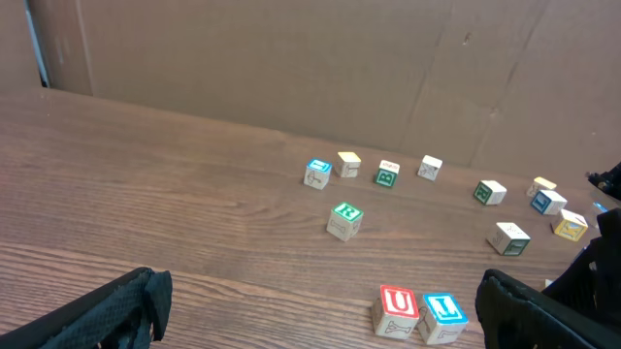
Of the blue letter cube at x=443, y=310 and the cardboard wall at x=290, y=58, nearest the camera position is the blue letter cube.
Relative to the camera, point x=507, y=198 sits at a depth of 54 cm.
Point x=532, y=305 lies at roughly 7 cm from the camera.
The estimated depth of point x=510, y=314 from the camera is 8 cm.
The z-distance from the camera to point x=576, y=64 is 52 cm.
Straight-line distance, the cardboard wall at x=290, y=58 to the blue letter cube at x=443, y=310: 46 cm.
